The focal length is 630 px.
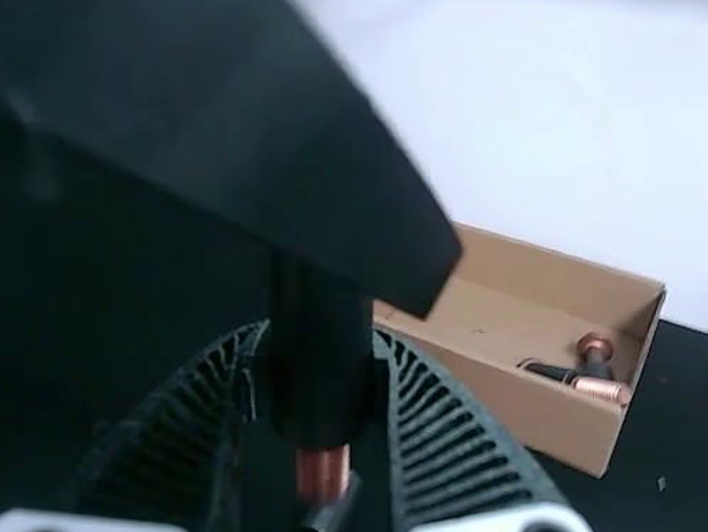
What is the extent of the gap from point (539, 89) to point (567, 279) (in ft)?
0.427

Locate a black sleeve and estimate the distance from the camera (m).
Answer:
[310, 341], 0.113 m

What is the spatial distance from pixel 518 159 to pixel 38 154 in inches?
19.16

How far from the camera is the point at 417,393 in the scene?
10.6cm

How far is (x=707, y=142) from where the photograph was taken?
0.392 meters

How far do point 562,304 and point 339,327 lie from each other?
1.142 feet

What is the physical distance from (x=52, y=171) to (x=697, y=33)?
0.550m

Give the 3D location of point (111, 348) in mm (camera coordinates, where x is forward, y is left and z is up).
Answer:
(365, 138, -47)

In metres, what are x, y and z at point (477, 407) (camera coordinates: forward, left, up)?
(0.101, -0.020, -0.022)

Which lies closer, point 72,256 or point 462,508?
point 462,508

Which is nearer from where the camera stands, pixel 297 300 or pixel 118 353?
pixel 297 300

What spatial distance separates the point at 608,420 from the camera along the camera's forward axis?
11.24 inches

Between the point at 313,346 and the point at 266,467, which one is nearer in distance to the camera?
the point at 313,346

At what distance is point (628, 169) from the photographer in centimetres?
41.9

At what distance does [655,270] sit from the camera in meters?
0.435

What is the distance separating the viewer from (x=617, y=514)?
0.931 ft

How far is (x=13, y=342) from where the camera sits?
0.362 metres

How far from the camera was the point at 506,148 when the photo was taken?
1.490 feet
